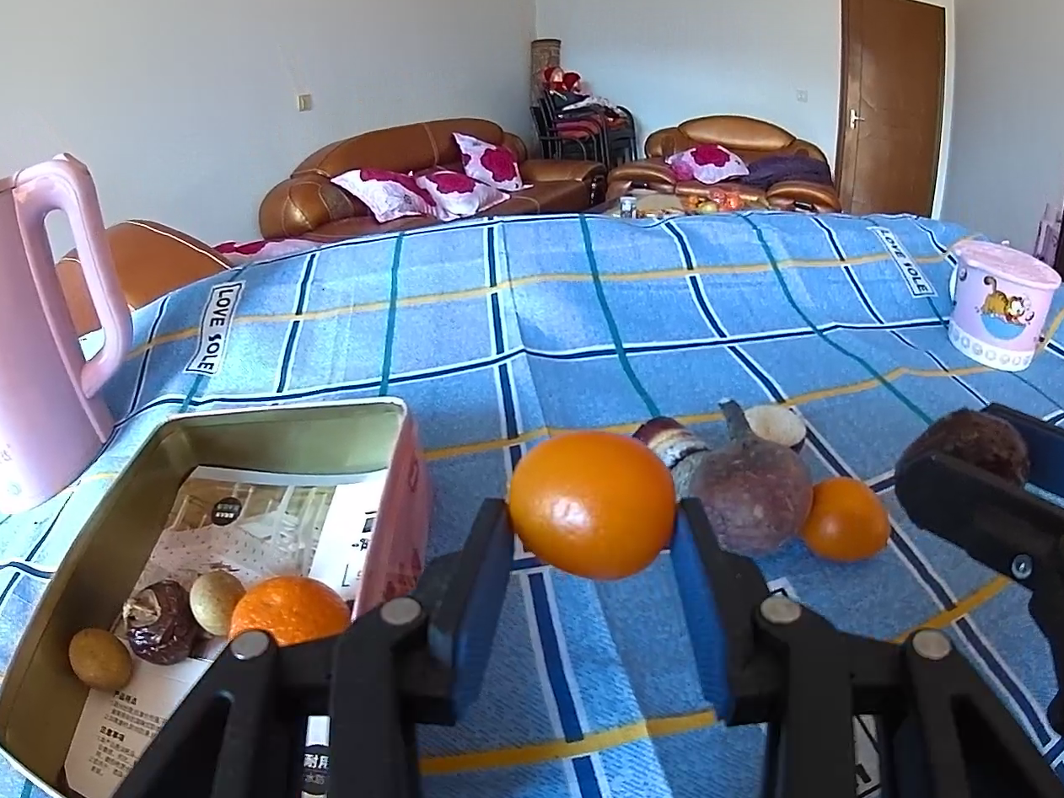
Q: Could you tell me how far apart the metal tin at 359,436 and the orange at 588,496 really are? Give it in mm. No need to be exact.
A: 157
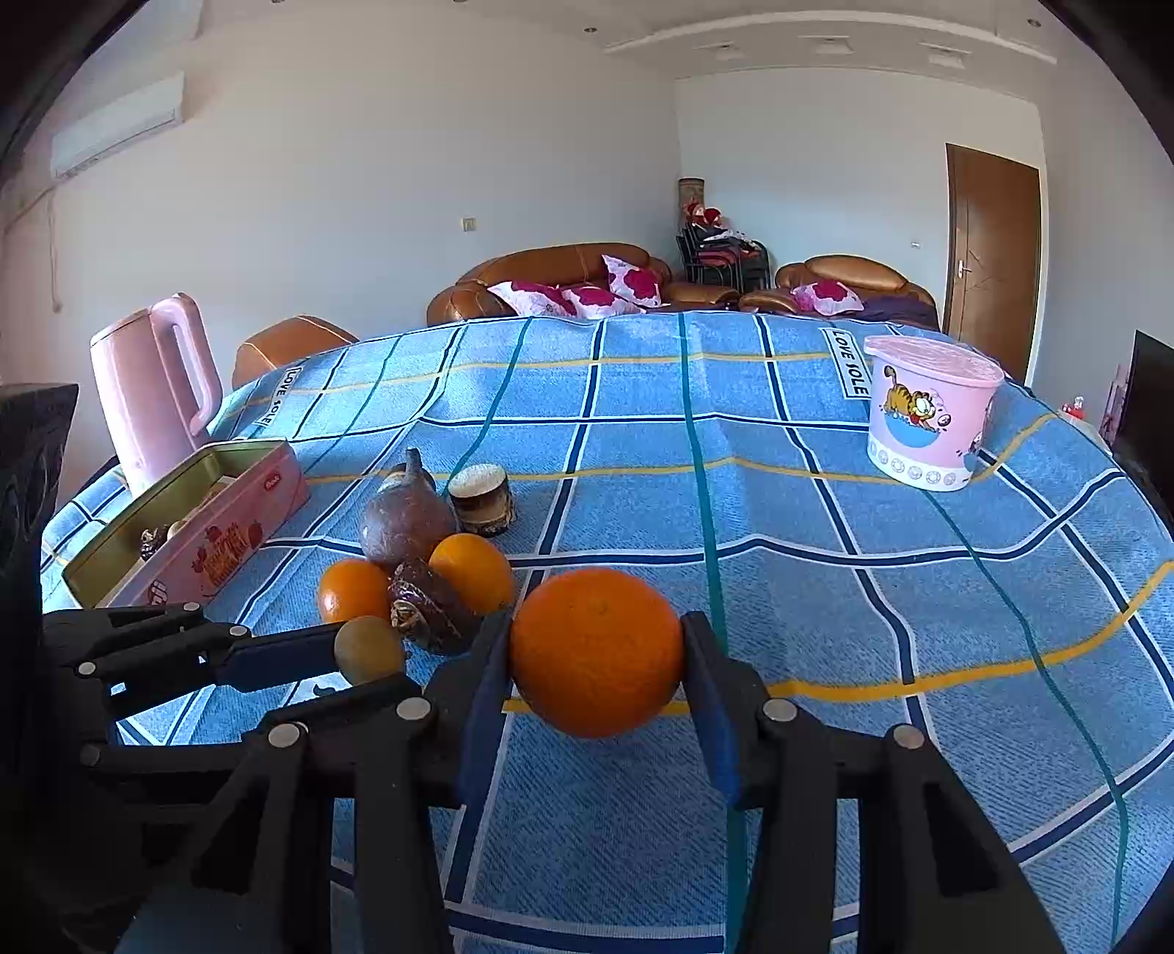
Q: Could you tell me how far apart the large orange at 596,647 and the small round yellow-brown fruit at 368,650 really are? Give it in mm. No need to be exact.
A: 81
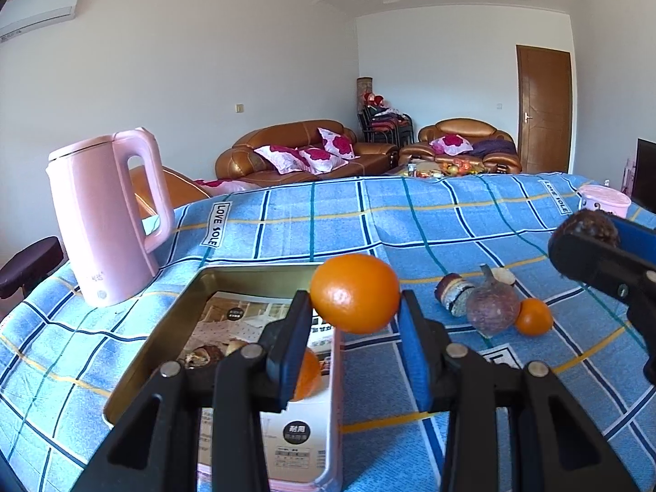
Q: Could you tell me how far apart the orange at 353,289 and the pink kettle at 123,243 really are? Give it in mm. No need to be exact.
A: 342
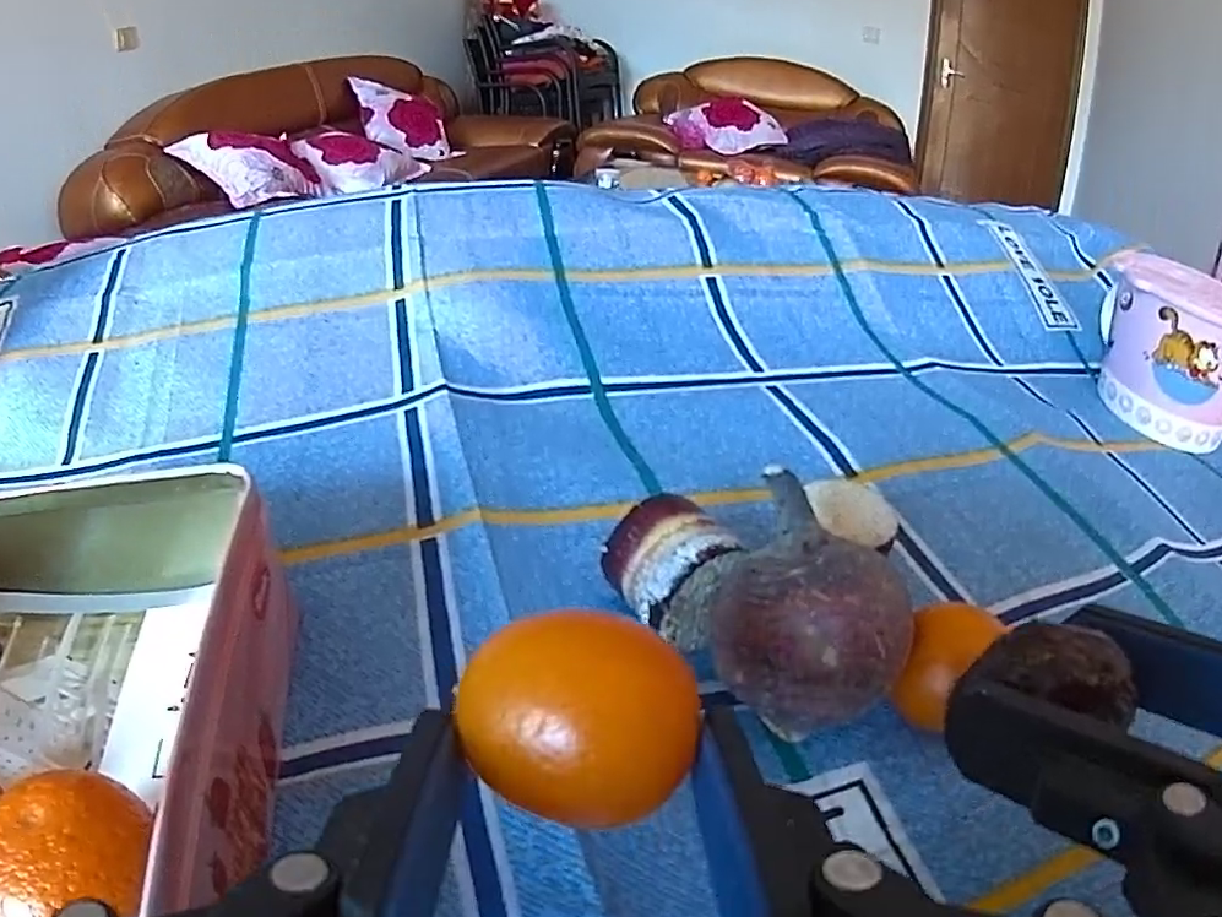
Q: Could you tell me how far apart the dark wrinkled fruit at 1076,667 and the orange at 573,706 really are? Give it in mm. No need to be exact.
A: 92
